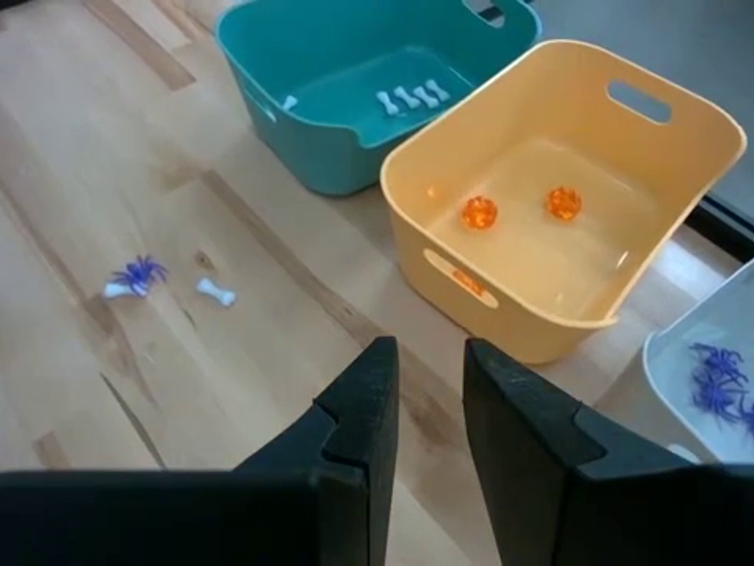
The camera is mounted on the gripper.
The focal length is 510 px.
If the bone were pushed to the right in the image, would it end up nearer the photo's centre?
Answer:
yes
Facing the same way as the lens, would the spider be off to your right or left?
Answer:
left
